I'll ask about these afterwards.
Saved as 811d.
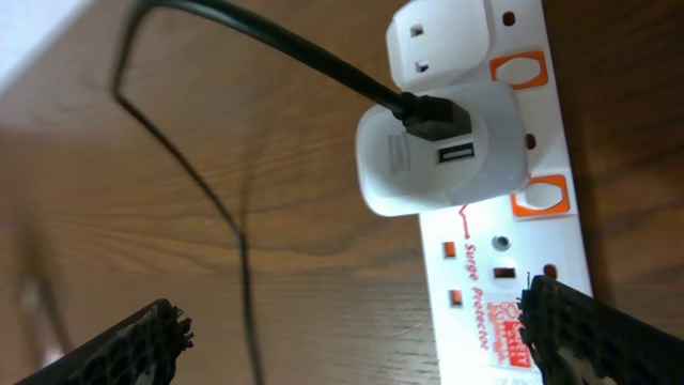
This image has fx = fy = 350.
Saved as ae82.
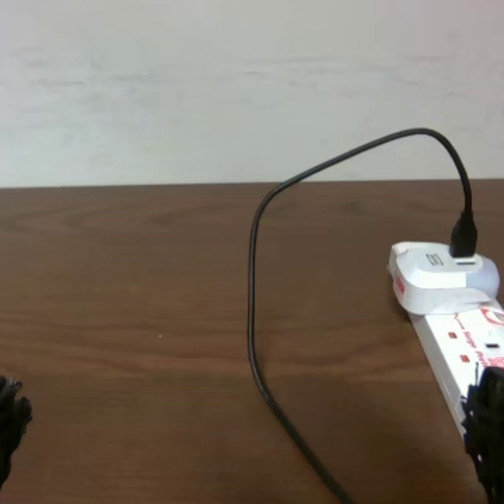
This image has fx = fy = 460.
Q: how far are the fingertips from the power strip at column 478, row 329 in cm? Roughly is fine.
approx. 27 centimeters
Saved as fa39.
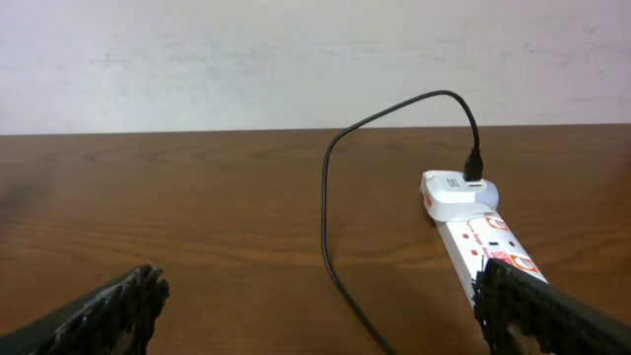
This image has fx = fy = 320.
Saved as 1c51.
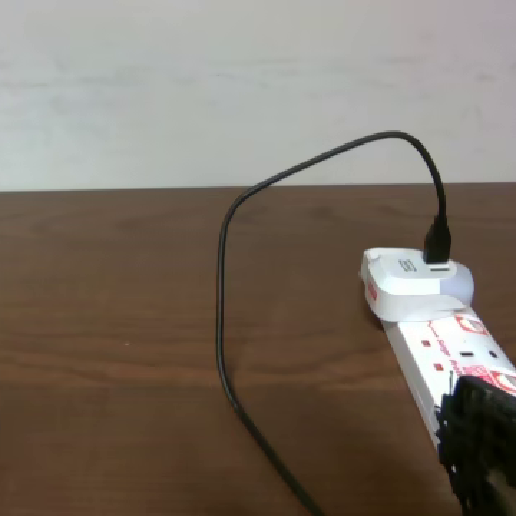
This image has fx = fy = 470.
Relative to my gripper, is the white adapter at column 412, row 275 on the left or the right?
right
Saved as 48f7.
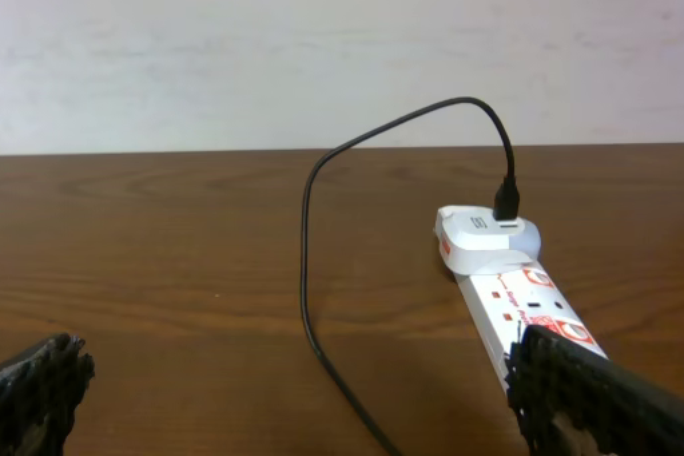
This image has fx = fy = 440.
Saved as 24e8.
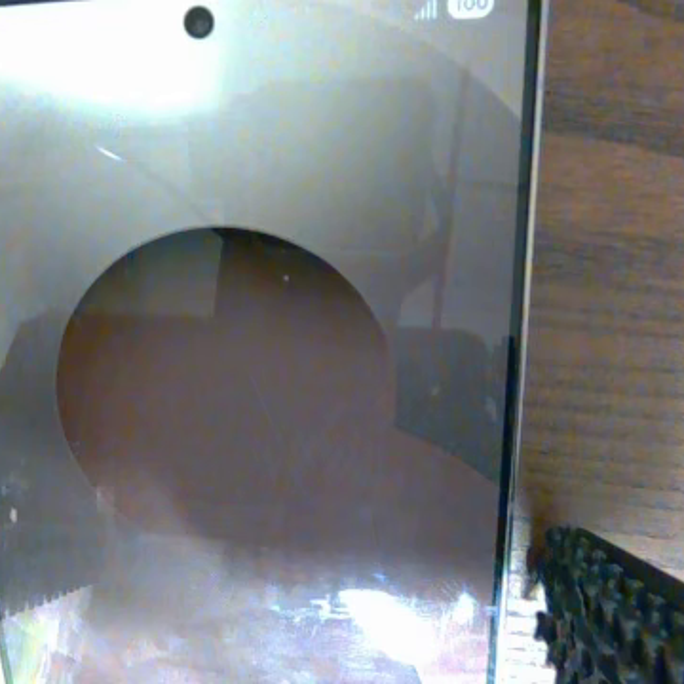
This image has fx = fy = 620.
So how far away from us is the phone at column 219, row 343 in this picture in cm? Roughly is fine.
approx. 9 centimeters
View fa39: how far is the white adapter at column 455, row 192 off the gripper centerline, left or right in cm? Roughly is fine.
14 centimeters to the right
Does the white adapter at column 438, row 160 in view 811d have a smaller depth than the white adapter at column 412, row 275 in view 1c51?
yes
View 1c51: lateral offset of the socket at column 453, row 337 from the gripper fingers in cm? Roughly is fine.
16 centimeters to the right
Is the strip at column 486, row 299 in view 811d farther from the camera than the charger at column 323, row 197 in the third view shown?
no
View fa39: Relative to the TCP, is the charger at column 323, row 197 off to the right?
yes
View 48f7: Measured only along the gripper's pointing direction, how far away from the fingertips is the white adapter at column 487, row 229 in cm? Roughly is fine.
approx. 22 centimeters
